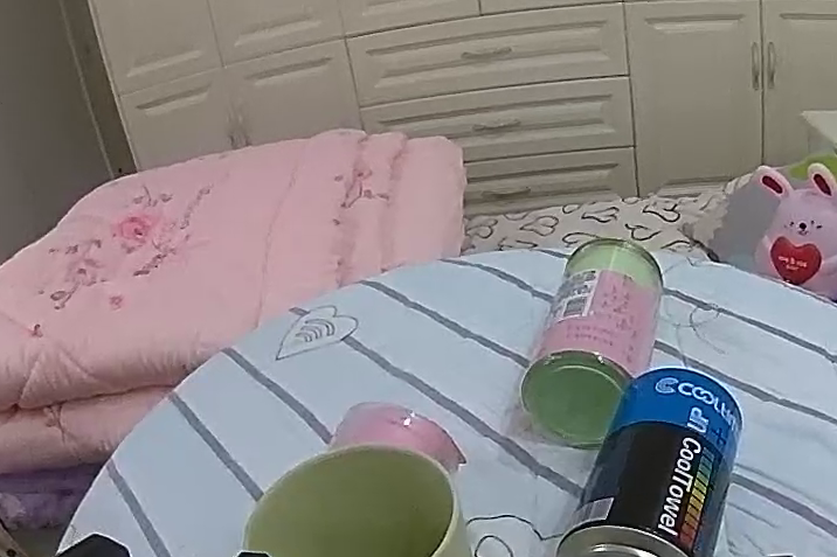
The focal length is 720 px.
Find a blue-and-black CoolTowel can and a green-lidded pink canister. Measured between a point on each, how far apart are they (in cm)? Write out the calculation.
Blue-and-black CoolTowel can: at (656, 503), depth ≈ 28.5 cm
Green-lidded pink canister: at (597, 340), depth ≈ 38.1 cm
Difference across the image ≈ 7.2 cm
Depth difference = 38.1 − 28.5 = 9.6 cm
Straight-line distance = √(difference across the image² + depth difference²) = √(7.2² + 9.6²) = 12.0 cm
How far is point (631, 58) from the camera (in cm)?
190.0
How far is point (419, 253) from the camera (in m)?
1.22
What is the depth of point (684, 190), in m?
2.10
